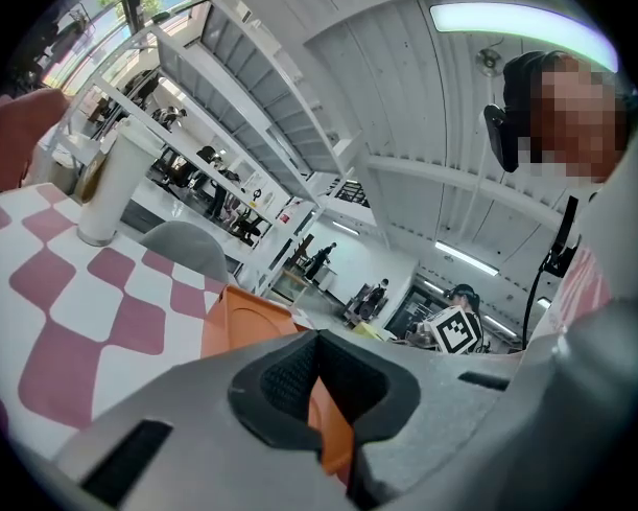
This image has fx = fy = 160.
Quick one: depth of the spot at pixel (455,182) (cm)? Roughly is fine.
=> 152 centimeters
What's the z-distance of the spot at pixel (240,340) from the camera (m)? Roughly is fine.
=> 0.15 meters
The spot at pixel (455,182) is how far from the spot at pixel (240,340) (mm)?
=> 2475 millimeters
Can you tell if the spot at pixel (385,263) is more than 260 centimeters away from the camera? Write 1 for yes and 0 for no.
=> 1
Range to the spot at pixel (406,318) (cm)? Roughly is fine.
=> 544 centimeters
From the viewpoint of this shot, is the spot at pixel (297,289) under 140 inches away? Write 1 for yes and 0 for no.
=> 1
